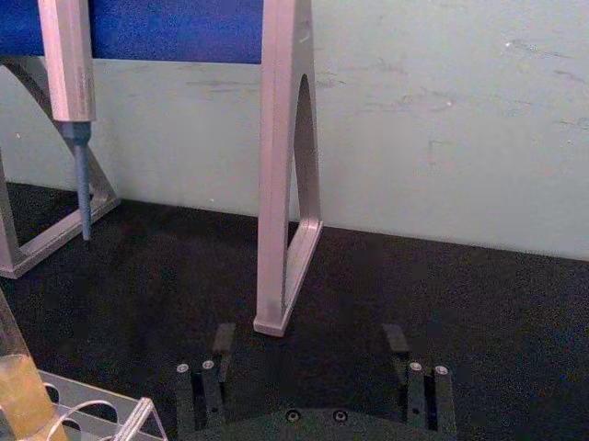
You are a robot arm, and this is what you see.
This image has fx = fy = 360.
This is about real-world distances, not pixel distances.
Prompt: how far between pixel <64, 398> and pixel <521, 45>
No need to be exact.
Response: About 42 centimetres apart.

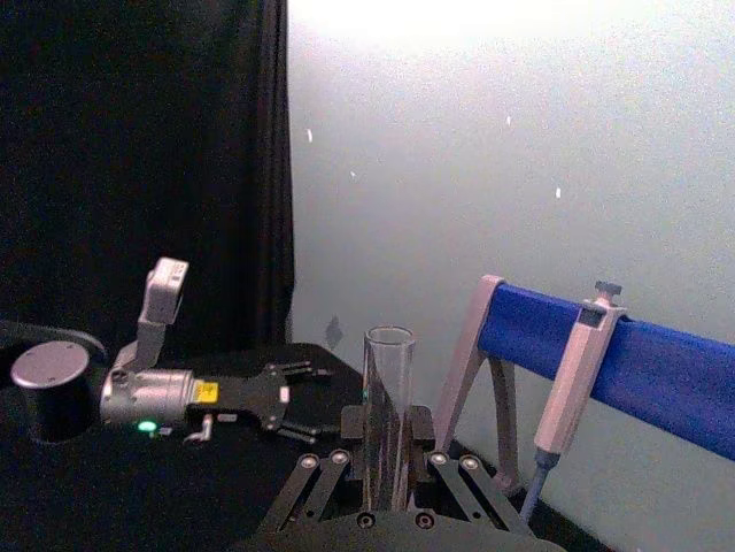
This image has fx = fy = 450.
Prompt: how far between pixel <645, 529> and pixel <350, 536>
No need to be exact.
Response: About 48 centimetres apart.

